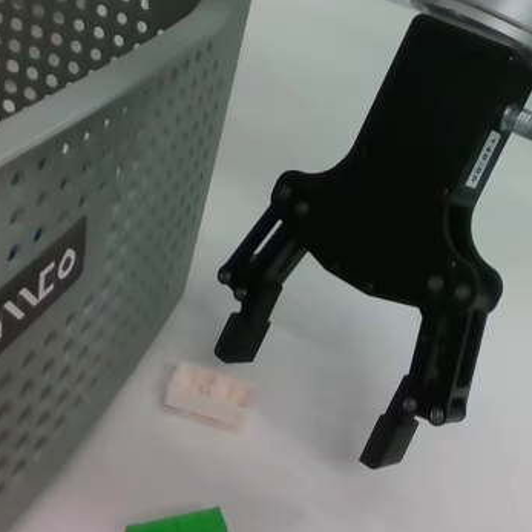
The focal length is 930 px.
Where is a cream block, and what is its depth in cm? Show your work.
Location: (209, 394)
Edge pixels: (170, 380), (246, 410)
Size in the image = sqrt((246 - 170)^2 + (410 - 380)^2) = 82 px
True size: about 3.1 cm
Distance = focal length * true size / size in the image = 930 * 3.1 / 82 = 35.2 cm
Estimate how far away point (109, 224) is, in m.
0.273
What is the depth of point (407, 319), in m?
0.441
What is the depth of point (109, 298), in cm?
29.5
